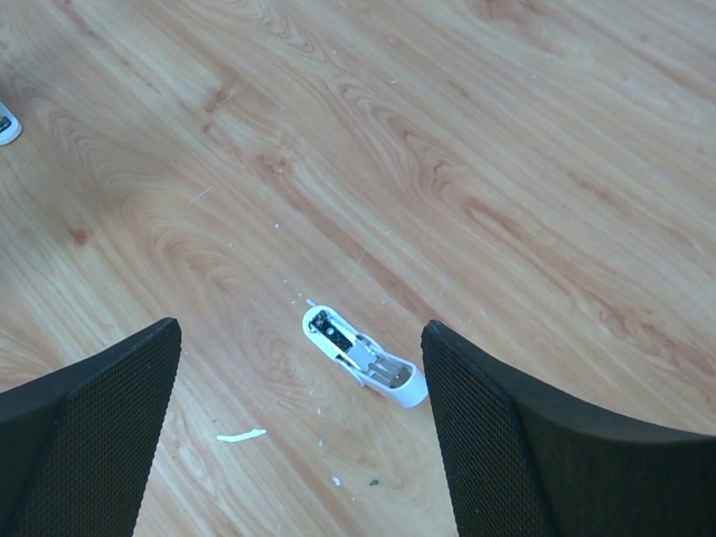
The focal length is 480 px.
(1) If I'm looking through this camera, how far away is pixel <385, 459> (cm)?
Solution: 32.8 cm
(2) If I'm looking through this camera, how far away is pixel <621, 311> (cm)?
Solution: 37.1 cm
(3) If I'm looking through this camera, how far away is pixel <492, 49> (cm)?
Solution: 45.3 cm
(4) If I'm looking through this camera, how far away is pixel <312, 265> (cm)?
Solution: 37.4 cm
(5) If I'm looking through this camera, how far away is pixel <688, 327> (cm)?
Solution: 36.8 cm
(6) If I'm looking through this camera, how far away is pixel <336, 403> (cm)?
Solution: 33.9 cm
